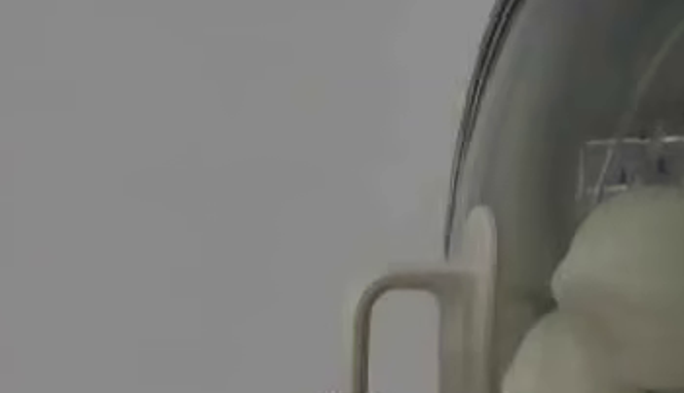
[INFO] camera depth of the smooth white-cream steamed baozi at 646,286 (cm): 21
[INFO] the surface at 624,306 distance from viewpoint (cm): 22
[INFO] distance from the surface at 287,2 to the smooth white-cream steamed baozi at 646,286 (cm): 36
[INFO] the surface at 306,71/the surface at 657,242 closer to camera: surface at 657,242
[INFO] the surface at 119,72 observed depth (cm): 48
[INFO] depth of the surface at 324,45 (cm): 49
